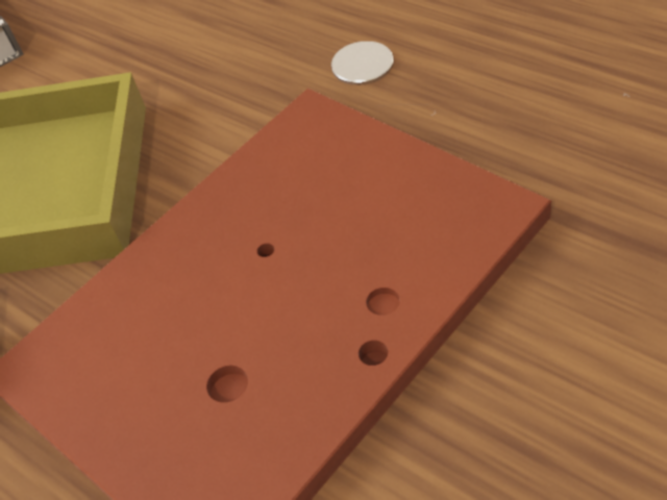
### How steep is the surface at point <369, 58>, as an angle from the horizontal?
approximately 0°

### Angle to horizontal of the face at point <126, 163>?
approximately 90°

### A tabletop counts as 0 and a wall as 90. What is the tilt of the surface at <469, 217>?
approximately 0°

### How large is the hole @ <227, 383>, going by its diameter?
approximately 1 cm

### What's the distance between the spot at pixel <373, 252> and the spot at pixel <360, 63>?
approximately 10 cm

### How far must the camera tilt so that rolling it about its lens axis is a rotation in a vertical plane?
approximately 50°

